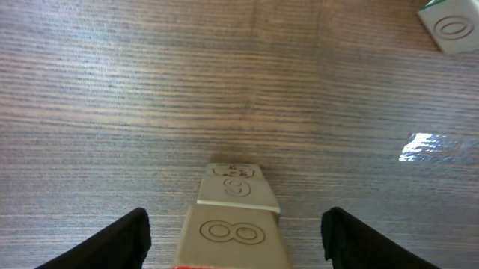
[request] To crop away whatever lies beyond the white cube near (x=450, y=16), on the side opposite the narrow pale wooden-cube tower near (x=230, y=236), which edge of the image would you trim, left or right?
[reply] Right.
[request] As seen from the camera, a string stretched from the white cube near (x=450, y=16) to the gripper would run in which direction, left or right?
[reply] Left.
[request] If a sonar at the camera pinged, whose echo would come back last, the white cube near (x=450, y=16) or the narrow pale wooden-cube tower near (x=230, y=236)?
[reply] The white cube.
